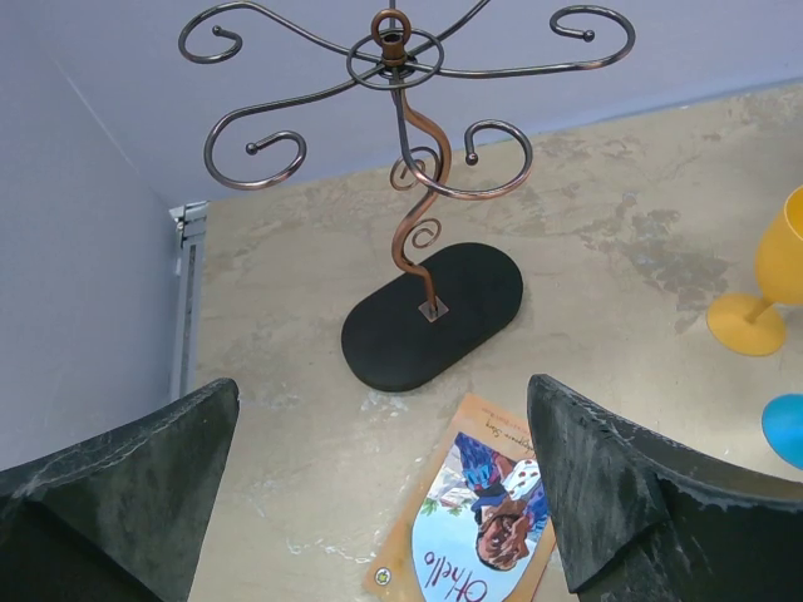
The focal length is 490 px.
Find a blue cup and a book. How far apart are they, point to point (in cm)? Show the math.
Blue cup: at (782, 420), depth: about 45.2 cm
Book: at (472, 536), depth: about 42.8 cm
Gap across the image: about 30.9 cm
Depth gap = 45.2 - 42.8 = 2.4 cm
Straight-line distance = sqrt(gap across the image^2 + depth gap^2) = sqrt(30.9^2 + 2.4^2) = 31.0 cm
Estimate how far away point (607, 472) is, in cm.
9.2
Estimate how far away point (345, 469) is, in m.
0.479
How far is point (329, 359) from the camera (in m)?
0.544
